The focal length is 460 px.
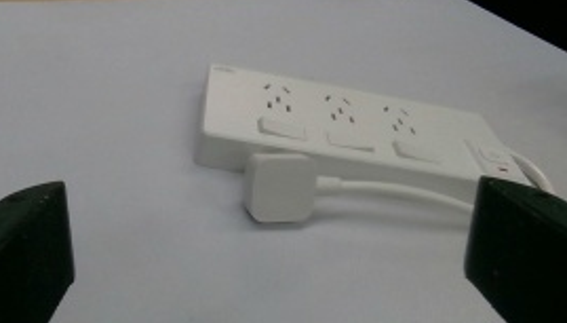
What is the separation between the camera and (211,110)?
0.915 ft

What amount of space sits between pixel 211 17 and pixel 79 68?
0.554ft

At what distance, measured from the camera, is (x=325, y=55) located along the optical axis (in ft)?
1.466

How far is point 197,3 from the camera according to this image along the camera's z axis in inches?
18.50

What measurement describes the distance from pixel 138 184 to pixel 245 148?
0.066 meters

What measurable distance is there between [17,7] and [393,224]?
13.74 inches

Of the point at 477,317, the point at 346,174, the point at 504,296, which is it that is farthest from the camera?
the point at 346,174

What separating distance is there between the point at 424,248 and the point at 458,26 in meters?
0.436

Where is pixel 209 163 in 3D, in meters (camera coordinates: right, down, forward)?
(-0.045, 0.001, 0.273)

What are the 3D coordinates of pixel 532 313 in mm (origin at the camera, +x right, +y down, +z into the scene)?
(44, 27, 87)

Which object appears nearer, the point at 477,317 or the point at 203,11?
the point at 477,317

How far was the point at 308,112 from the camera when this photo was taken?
12.12 inches

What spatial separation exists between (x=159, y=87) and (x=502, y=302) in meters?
0.282

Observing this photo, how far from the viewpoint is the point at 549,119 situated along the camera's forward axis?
0.464m

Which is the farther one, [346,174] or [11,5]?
[11,5]

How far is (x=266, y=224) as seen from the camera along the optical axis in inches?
9.92

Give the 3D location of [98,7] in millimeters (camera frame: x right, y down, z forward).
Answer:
(-171, -142, 405)

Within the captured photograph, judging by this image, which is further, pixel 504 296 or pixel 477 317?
pixel 477 317

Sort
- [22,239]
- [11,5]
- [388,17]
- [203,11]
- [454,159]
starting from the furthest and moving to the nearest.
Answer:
[388,17] > [203,11] > [11,5] > [454,159] > [22,239]

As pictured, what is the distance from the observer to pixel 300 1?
55.0 centimetres

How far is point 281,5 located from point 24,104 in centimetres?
33.1

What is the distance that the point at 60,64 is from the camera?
318mm

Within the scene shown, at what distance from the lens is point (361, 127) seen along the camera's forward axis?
1.022 ft
